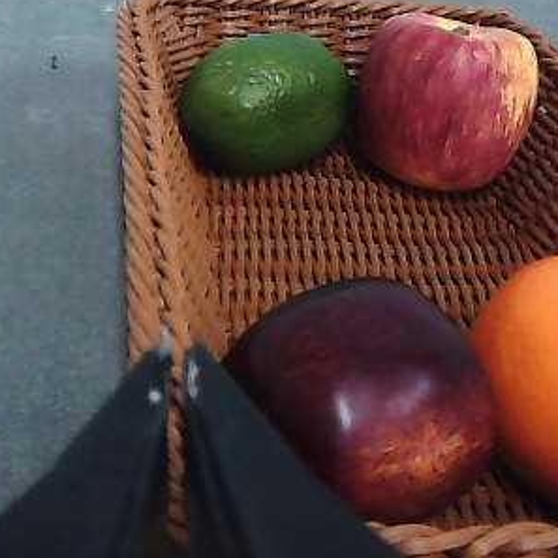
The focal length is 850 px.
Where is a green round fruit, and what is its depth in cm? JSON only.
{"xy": [265, 98], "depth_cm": 33.5}
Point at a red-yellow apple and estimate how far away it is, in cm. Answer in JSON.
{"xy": [446, 93], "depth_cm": 33.1}
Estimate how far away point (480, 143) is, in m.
0.34
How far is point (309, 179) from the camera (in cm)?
36.9
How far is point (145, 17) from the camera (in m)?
0.37
